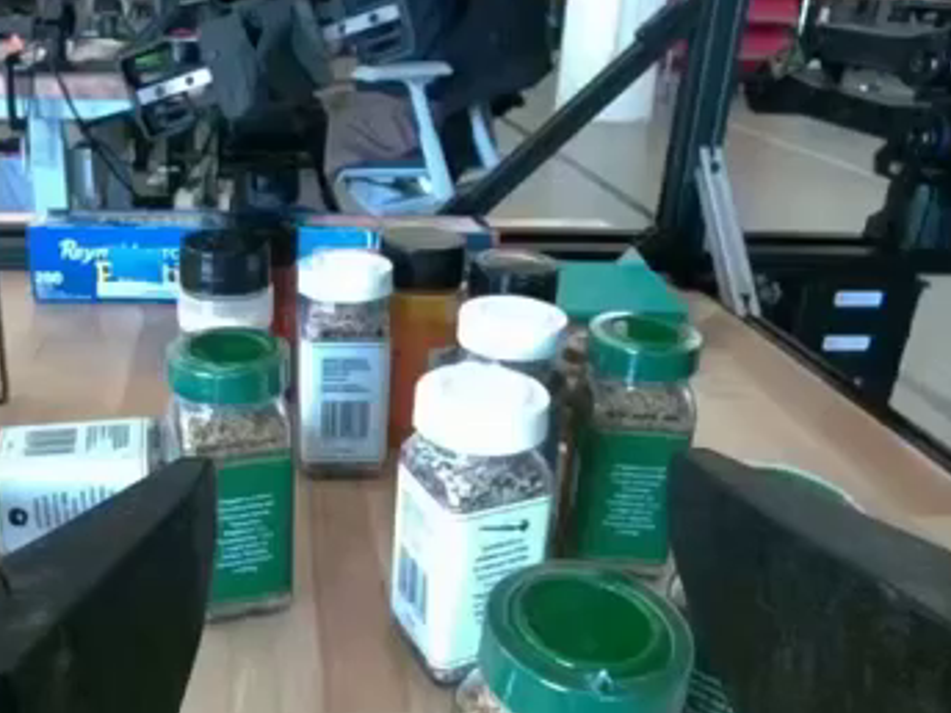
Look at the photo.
Of the two upright gridlines in a rule-of-thirds overlay, which one, left or right, is closer to the green-topped jar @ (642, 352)?
[A] left [B] right
[B] right
Left or right: which direction should I push the green-topped jar to widen its gap from the photo's centre line?
[A] right [B] left
[A] right
